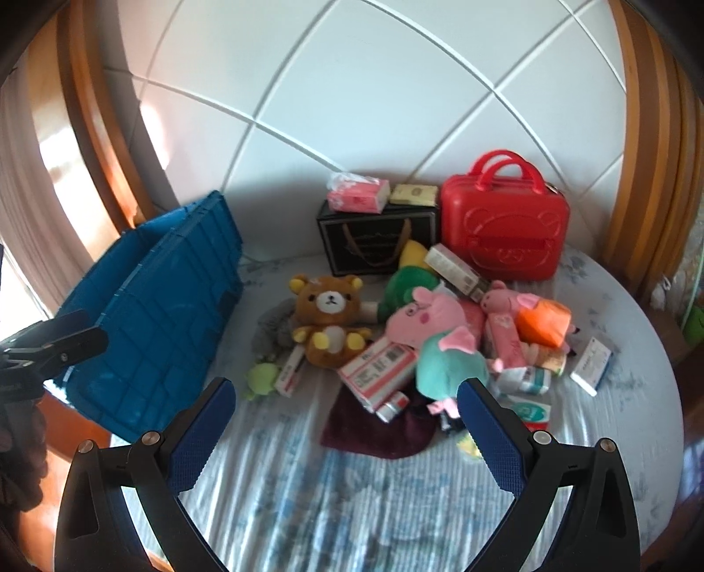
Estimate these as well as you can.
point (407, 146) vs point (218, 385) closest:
point (218, 385)
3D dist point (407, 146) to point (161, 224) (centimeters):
72.2
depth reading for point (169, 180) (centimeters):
67.1
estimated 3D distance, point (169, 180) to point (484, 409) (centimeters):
95.4
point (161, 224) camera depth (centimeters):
64.9
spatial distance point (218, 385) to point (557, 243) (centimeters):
64.9
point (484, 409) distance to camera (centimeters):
8.3
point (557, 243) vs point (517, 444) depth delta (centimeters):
39.2
